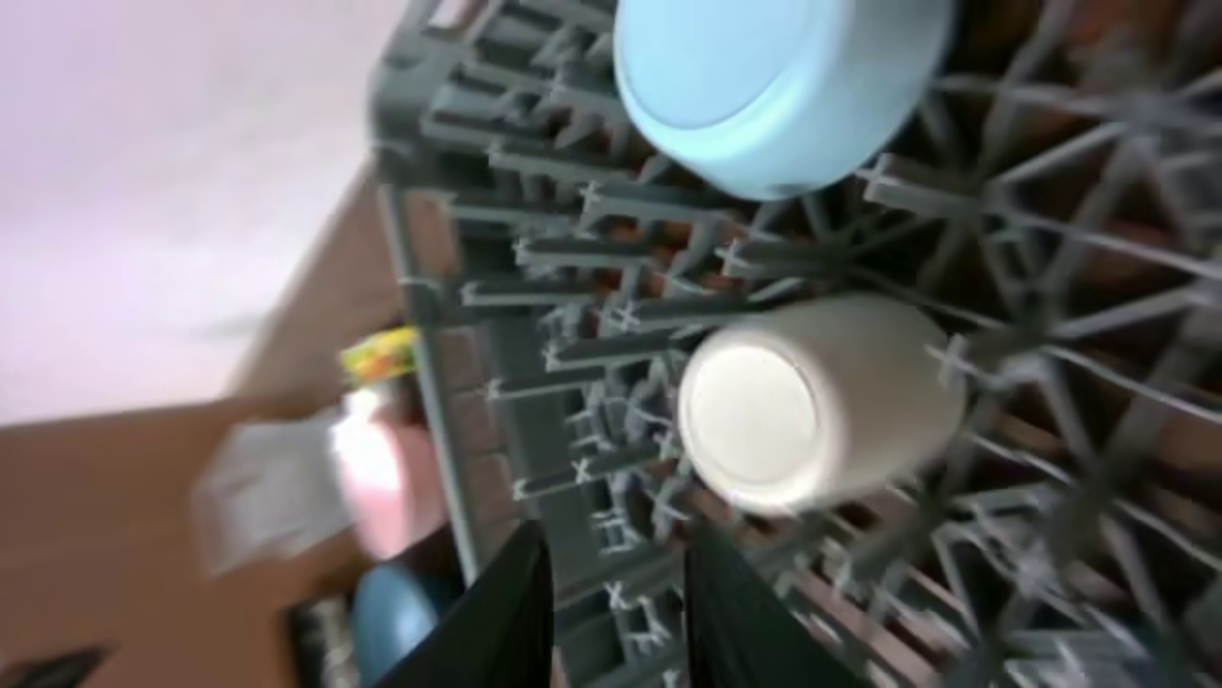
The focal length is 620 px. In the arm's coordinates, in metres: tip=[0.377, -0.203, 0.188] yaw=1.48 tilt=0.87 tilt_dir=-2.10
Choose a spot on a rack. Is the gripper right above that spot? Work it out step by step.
Rack: pixel (495, 249)
Where the gripper would land: (970, 411)
Gap right in the picture ≈ -0.290 m
Gap up in the picture ≈ 0.063 m
Picture right, in the arm's axes = (cos(yaw), sin(yaw)) = (cos(1.48), sin(1.48)) = (0.091, 0.996)
Picture up, in the arm's axes = (-sin(yaw), cos(yaw)) = (-0.996, 0.091)
Move = gap right × picture right + gap up × picture up = -0.290 × (0.091, 0.996) + 0.063 × (-0.996, 0.091) = (-0.089, -0.283) m
Target = tip + move = (0.377, -0.203) + (-0.089, -0.283) = (0.288, -0.486) m
Distance to move = √((-0.089)² + (-0.283)²) = 0.297 m
Lined up (within 0.02 m)? 0.297 ≥ 0.02, so no
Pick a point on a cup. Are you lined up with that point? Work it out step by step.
Cup: pixel (812, 402)
Where the gripper would land: (970, 411)
Gap right in the picture ≈ -0.019 m
Gap up in the picture ≈ 0.009 m
Picture right, in the arm's axes = (cos(yaw), sin(yaw)) = (cos(1.48), sin(1.48)) = (0.091, 0.996)
Picture up, in the arm's axes = (-sin(yaw), cos(yaw)) = (-0.996, 0.091)
Move = gap right × picture right + gap up × picture up = -0.019 × (0.091, 0.996) + 0.009 × (-0.996, 0.091) = (-0.011, -0.018) m
Target = tip + move = (0.377, -0.203) + (-0.011, -0.018) = (0.366, -0.221) m
Distance to move = √((-0.011)² + (-0.018)²) = 0.021 m
Lined up (within 0.02 m)? 0.021 ≥ 0.02, so no
